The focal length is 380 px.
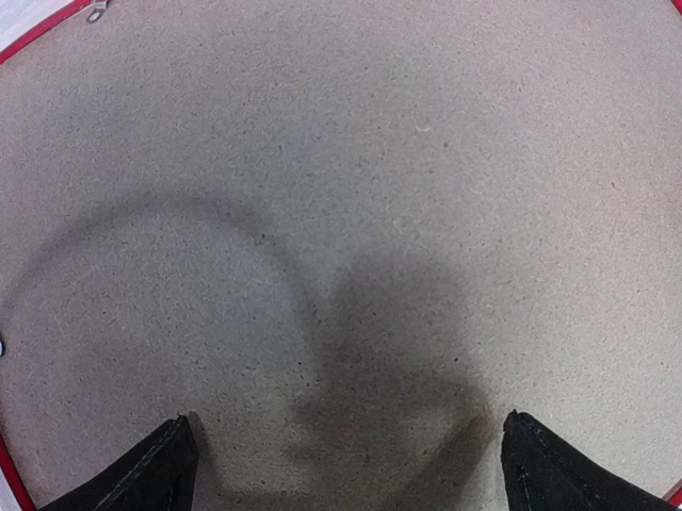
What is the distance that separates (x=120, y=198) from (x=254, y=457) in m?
0.093

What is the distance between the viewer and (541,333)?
0.107 m

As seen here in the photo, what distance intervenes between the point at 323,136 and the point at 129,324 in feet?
0.278

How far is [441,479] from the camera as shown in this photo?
0.101 m

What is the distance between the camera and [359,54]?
0.379 ft

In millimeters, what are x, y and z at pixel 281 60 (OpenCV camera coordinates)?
(-20, -67, 116)

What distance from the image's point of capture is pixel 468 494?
10.0cm

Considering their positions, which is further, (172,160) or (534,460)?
(172,160)

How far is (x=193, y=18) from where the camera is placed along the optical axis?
120mm

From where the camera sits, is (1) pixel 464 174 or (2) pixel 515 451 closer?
(2) pixel 515 451

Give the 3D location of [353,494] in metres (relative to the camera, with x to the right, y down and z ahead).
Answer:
(0.003, 0.073, 0.100)

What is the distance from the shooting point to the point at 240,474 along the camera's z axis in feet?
0.326

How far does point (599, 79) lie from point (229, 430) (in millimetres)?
190

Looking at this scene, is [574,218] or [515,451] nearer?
[515,451]

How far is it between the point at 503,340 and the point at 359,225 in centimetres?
5.6

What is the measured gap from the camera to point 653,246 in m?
0.111

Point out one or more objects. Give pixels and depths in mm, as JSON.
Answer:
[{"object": "small metal clip", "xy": [97, 14], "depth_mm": 121}]

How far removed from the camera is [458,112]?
0.375 feet
